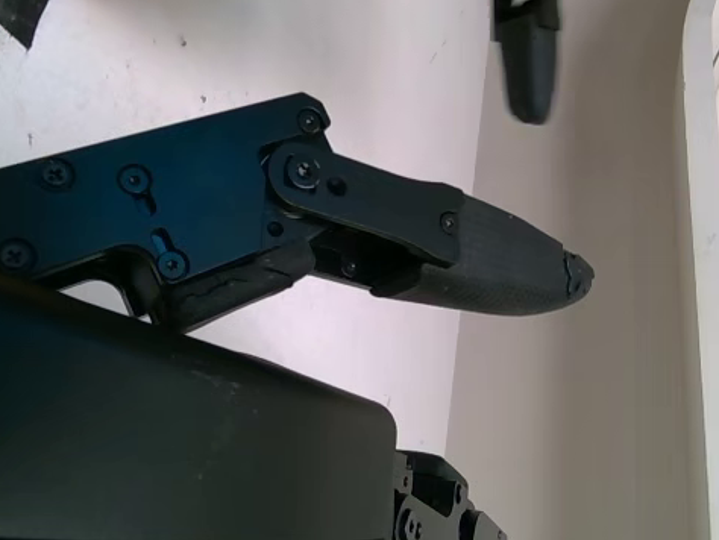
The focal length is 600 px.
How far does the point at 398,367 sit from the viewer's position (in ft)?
1.685

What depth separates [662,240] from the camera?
30.80 inches

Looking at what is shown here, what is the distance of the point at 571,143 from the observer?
92.3 cm

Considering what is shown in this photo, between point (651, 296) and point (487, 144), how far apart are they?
12.88 inches

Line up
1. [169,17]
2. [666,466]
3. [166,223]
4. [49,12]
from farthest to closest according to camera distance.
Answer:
[666,466] > [169,17] > [49,12] > [166,223]

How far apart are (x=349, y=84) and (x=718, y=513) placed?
474mm

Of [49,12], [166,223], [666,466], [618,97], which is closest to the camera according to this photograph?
[166,223]

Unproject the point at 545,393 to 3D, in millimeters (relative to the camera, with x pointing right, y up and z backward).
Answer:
(228, -152, -738)

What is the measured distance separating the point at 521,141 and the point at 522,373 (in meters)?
0.390

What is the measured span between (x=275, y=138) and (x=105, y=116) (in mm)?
152

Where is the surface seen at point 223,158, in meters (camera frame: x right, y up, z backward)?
(-0.020, 0.016, -0.086)

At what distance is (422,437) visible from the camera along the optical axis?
0.560m

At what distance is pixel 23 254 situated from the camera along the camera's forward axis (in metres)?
0.071

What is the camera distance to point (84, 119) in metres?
0.206

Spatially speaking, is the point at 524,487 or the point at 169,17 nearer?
the point at 169,17

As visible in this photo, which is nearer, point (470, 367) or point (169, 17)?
point (169, 17)

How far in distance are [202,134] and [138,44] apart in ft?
0.566

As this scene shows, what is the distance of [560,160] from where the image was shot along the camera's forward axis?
36.19 inches

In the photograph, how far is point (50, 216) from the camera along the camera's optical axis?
0.240ft

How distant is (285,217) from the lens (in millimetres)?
90

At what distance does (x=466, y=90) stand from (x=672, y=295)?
360 millimetres

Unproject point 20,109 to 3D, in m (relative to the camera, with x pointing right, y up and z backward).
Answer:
(-0.106, 0.050, -0.183)

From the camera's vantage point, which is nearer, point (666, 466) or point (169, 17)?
point (169, 17)
